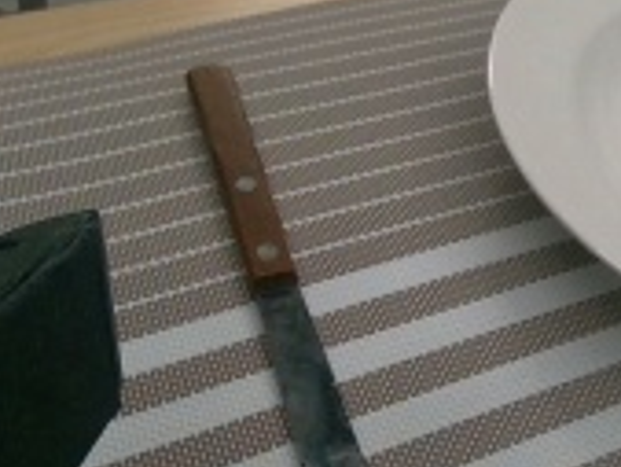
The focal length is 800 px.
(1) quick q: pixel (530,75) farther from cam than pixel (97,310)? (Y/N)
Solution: Y
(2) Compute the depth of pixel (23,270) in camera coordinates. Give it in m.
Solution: about 0.078 m
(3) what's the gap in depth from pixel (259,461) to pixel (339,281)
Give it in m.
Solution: about 0.036 m
